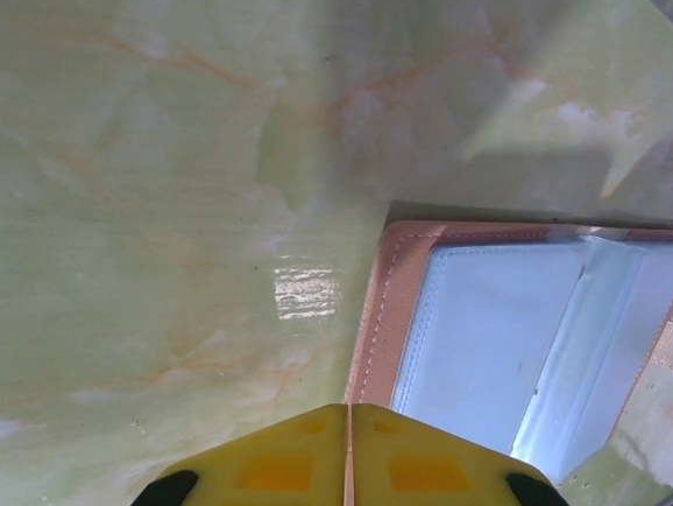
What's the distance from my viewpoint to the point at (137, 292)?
About 83 millimeters
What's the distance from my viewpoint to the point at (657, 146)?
About 148 millimeters
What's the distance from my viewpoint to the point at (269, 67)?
About 79 millimeters
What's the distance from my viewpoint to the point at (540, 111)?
About 115 millimeters
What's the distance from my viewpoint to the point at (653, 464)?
About 288 millimeters
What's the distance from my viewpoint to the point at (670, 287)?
About 167 millimeters
